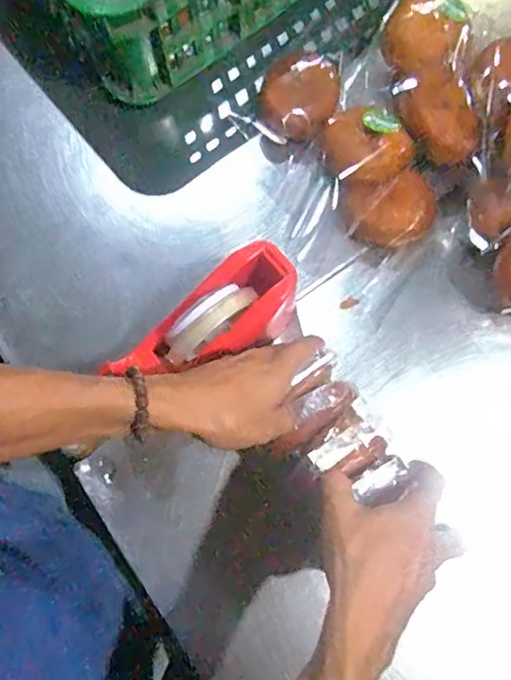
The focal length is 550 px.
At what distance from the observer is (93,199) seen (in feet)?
1.835

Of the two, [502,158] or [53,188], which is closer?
[502,158]

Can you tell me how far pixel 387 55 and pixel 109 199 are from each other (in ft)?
1.024

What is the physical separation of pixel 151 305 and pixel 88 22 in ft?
0.912

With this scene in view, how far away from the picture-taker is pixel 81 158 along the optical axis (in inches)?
21.63

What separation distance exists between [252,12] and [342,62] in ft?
0.350

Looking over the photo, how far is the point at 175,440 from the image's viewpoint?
518 millimetres

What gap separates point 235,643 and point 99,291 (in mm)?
356

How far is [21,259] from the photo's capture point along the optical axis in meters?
0.551

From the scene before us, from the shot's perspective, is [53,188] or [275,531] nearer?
[275,531]

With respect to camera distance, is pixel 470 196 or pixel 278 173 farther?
pixel 278 173

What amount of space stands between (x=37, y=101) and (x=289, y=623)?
0.535 metres

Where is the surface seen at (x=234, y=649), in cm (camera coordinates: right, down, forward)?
(-1.7, 25.9, 46.5)

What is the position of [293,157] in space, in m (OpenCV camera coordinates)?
(0.039, -0.188, 0.557)

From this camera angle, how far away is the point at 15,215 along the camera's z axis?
0.543m

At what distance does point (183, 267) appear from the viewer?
1.894 feet

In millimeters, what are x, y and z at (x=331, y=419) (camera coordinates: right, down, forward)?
(61, 64, 440)

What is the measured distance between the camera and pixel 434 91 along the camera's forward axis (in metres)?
0.514

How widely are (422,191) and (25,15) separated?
402 mm

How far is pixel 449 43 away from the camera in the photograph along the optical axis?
0.521 meters

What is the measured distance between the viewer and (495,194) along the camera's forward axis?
1.640ft
